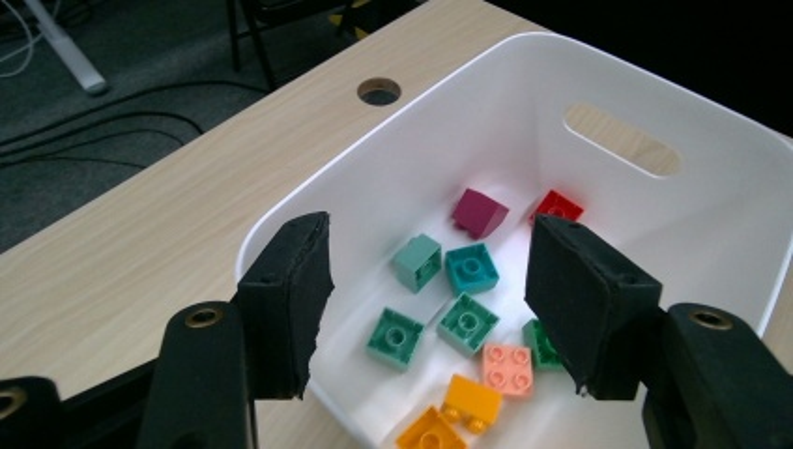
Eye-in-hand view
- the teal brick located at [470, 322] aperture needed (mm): 30
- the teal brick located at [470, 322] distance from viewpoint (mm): 285
